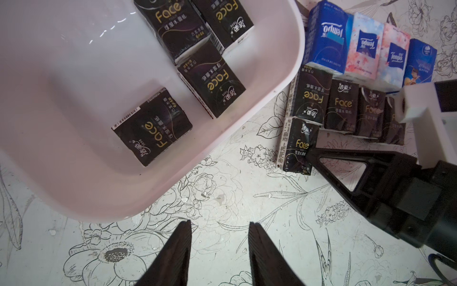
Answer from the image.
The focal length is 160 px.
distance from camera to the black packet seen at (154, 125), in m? 0.16 m
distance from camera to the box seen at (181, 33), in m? 0.16 m
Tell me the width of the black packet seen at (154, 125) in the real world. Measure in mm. 61 mm
